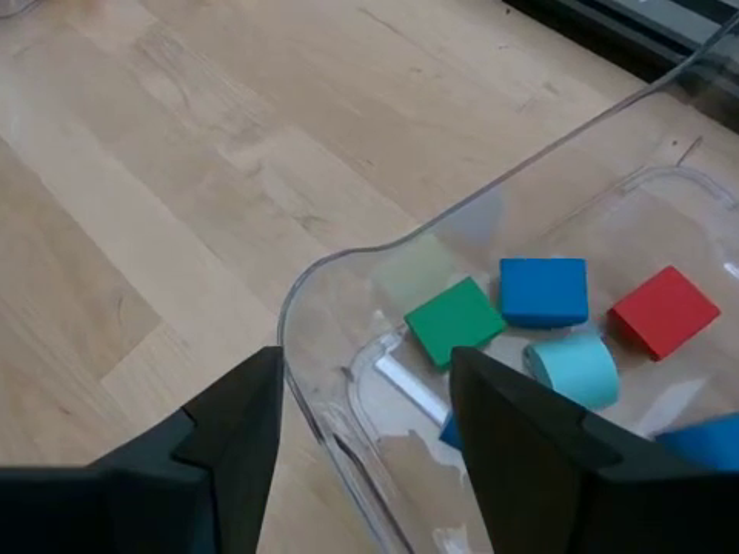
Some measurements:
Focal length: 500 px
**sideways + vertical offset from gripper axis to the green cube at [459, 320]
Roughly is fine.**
The sideways and vertical offset from the gripper's axis to the green cube at [459, 320] is 54 millimeters right and 45 millimeters down.

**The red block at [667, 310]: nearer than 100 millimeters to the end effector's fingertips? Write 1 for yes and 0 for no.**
0

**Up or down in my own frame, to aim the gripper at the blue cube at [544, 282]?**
In the end effector's frame, pointing straight at the blue cube at [544, 282] requires the gripper to move down.

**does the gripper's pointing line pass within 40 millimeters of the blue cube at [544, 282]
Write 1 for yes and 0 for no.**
0

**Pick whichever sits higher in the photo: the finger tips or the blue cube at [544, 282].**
In the photo, the blue cube at [544, 282] appears higher than the finger tips.

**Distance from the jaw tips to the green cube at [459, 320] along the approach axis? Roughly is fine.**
About 119 millimeters.

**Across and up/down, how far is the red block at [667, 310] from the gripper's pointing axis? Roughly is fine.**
In the gripper frame, pointing the fingers straight at the red block at [667, 310] calls for a shift of 146 millimeters right and 36 millimeters down.

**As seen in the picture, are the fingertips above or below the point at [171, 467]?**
The fingertips appear above the point at [171, 467] in the picture.

